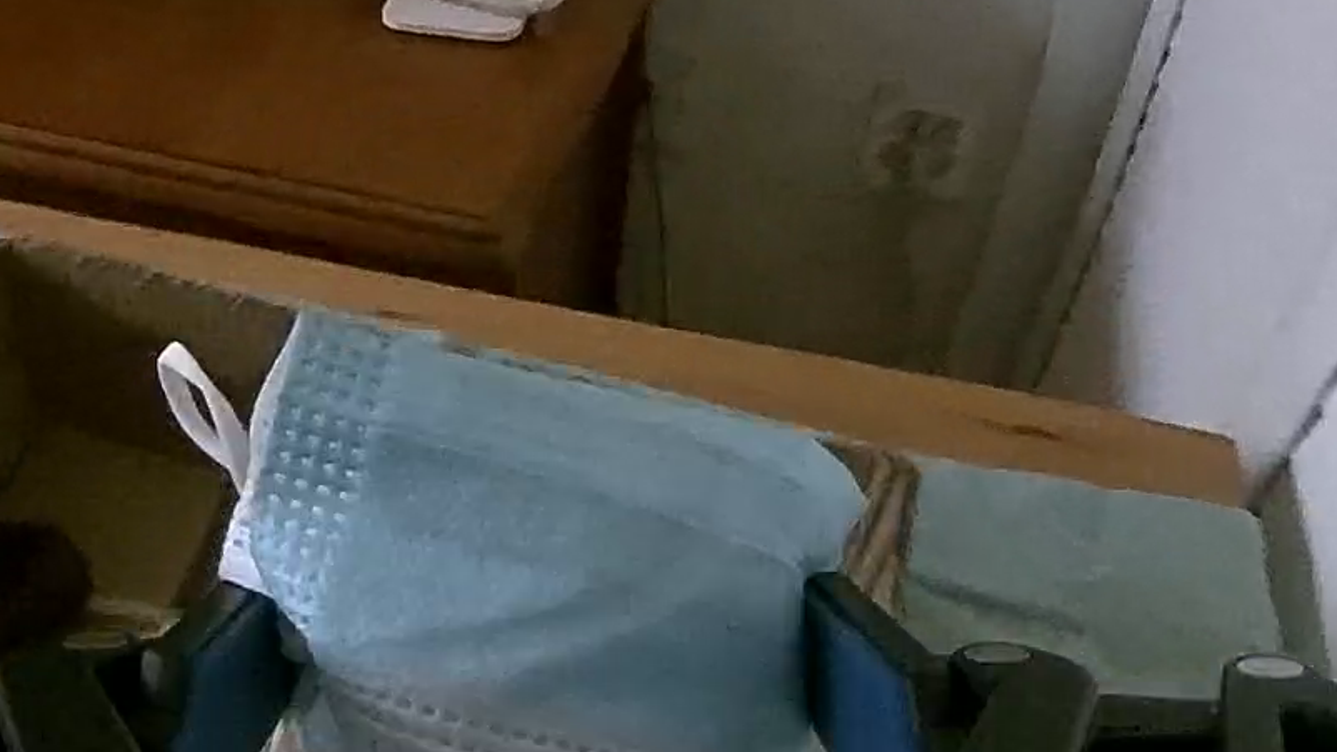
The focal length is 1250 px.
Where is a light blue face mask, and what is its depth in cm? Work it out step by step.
Position in the image: (542, 584)
Endpoints: (226, 551), (799, 661)
Size in the image = √((799 - 226)² + (661 - 551)²) = 583 px
Real size ≈ 5.9 cm
Distance from the camera = focal length × real size / size in the image = 1250 × 5.9 / 583 = 12.7 cm
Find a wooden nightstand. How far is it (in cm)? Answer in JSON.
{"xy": [237, 94], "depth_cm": 57.9}
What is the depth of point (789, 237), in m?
0.98
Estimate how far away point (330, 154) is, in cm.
54.6
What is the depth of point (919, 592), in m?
0.31
